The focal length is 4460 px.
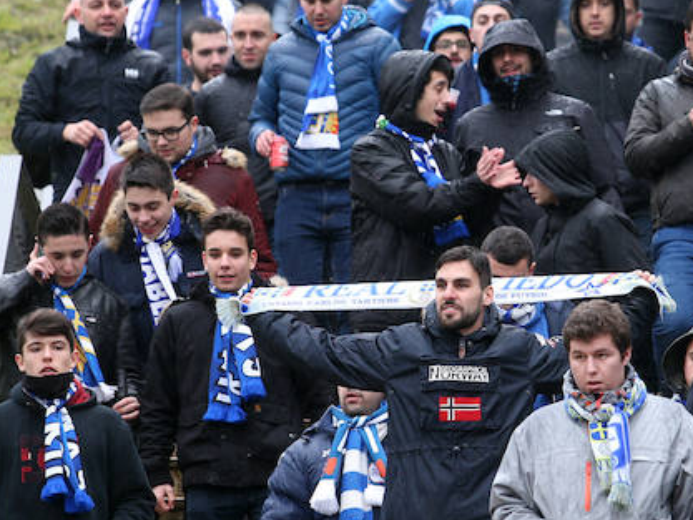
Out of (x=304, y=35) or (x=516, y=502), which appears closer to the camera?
(x=516, y=502)

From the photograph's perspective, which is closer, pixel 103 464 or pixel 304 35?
pixel 103 464

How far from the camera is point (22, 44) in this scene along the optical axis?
3920 cm

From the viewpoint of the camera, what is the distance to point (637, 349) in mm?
19731

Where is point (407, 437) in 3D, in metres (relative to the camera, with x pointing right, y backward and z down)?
(0.23, -16.48, 0.66)

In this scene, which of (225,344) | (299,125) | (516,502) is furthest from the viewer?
(299,125)

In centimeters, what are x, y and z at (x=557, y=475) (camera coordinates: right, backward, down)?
(74, -1564, 76)

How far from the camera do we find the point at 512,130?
21.2m

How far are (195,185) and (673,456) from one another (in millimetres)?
5644

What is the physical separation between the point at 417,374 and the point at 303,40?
6302 millimetres

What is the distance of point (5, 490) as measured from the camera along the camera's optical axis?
17.2 m

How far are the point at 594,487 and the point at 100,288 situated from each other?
480cm

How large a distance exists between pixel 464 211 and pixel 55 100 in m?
4.19

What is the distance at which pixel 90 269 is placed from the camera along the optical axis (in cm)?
2029

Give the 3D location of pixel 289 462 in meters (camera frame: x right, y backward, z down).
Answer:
(-0.22, -17.45, 0.79)

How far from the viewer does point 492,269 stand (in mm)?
18475

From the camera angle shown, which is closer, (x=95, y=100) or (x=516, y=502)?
(x=516, y=502)

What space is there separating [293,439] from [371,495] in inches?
62.4

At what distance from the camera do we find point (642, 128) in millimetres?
21280

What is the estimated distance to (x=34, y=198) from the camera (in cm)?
2194

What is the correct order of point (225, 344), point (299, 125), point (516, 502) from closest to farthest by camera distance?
point (516, 502) → point (225, 344) → point (299, 125)

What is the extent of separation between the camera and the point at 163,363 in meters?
18.8

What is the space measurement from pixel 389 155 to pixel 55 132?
133 inches
